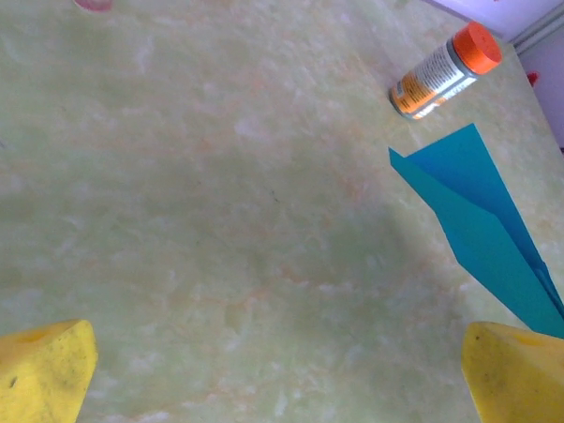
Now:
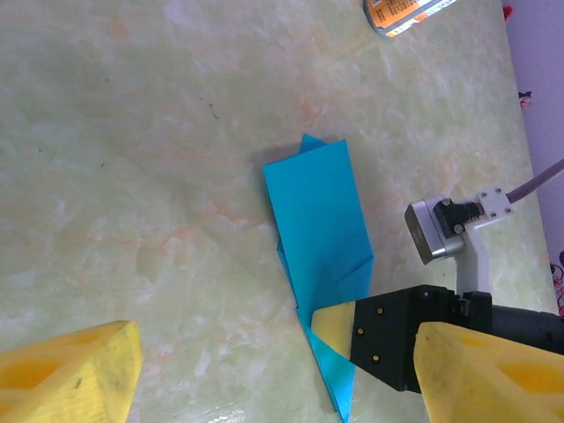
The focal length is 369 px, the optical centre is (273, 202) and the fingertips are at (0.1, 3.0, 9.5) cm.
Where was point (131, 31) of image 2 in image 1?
[213, 146]
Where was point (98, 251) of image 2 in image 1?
[198, 309]
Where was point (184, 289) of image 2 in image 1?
[261, 339]
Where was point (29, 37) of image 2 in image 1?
[150, 159]
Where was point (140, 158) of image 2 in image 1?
[223, 237]
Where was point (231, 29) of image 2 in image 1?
[284, 133]
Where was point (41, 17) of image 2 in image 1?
[157, 146]
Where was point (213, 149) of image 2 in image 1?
[276, 226]
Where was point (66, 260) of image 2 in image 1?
[176, 315]
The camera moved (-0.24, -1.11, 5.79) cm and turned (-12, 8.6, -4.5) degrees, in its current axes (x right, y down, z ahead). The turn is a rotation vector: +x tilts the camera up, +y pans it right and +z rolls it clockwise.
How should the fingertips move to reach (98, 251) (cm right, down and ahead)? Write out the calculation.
Same point in image 1: (198, 309)
Lens distortion: small
With the camera's turn undone = (198, 309) rotated by (12, -8.6, 4.5) degrees = (137, 223)
Disparity in x = 137 − 98 = 39 px
Pixels from centre = 137 − 273 = -136 px
Depth = (focal length × move right − pixels from centre × move ahead) ÷ disparity = (369 × (-0.24) − (-136) × 5.79) ÷ 39 = (-88.56 − (-787.44)) ÷ 39 = 698.88 ÷ 39 = 17.9 cm
Right of the camera = (x − centre x) × depth ÷ focal length = (98 − 273) × 17.9 ÷ 369 = -8.5 cm
Down from the camera = (y − centre y) × depth ÷ focal length = (251 − 202) × 17.9 ÷ 369 = 2.4 cm
Offset = (right, down, depth) − fingertips = (-8.5, 2.4, 17.9) − (0.1, 3.0, 9.5) = (-8.6, -0.6, 8.4) cm
If I closed now, would that point be between the fingertips? no
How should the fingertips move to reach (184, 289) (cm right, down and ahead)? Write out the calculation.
Same point in image 1: (261, 339)
Lens distortion: small
With the camera's turn undone = (261, 339) rotated by (12, -8.6, 4.5) degrees = (199, 254)
Disparity in y = 254 − 289 = -35 px
Pixels from centre = 254 − 202 = 52 px
Depth = (focal length × move down − pixels from centre × move ahead) ÷ disparity = (369 × (-1.11) − 52 × 5.79) ÷ (-35) = (-409.59 − 301.08) ÷ (-35) = -710.67 ÷ (-35) = 20.3 cm
Right of the camera = (x − centre x) × depth ÷ focal length = (184 − 273) × 20.3 ÷ 369 = -4.9 cm
Down from the camera = (y − centre y) × depth ÷ focal length = (289 − 202) × 20.3 ÷ 369 = 4.8 cm
Offset = (right, down, depth) − fingertips = (-4.9, 4.8, 20.3) − (0.1, 3.0, 9.5) = (-5.0, 1.8, 10.8) cm
If I closed now, would that point be between the fingertips? no
